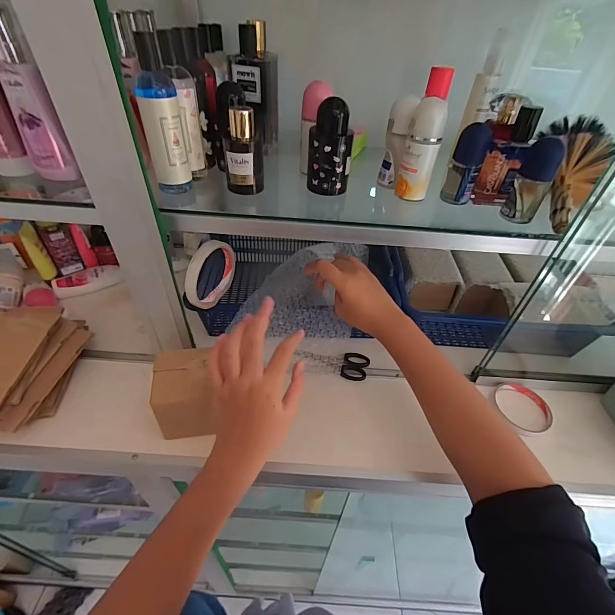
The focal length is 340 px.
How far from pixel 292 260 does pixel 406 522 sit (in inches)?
45.54

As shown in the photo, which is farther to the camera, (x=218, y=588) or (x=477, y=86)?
(x=218, y=588)

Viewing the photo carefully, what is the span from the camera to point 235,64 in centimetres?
46.6

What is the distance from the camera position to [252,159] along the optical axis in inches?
15.49

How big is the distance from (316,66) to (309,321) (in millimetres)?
638

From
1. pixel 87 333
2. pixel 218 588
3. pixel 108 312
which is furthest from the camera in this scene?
pixel 218 588

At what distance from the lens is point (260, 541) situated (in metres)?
0.749

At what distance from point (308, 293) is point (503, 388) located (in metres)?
0.337

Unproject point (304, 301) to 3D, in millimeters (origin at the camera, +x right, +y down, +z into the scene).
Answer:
(-4, -7, 516)

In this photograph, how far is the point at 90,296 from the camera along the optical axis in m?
0.628

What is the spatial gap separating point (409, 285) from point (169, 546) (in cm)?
49.2

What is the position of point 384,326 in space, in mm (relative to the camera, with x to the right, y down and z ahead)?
(99, 25, 430)

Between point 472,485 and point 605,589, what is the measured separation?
12.1 centimetres

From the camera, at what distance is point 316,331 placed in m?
0.488

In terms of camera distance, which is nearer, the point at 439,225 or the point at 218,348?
the point at 218,348

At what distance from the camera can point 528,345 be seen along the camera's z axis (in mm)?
575

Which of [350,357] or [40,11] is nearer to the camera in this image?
[40,11]

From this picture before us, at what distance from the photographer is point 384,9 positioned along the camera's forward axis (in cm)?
71.2

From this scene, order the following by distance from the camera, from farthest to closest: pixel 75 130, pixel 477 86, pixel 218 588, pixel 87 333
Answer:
1. pixel 218 588
2. pixel 87 333
3. pixel 477 86
4. pixel 75 130

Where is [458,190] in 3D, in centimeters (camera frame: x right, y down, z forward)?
(18.7, -14.4, 41.7)

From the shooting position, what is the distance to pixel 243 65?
46.3cm

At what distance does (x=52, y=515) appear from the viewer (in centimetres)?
109.9

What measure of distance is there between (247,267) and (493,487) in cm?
46.2
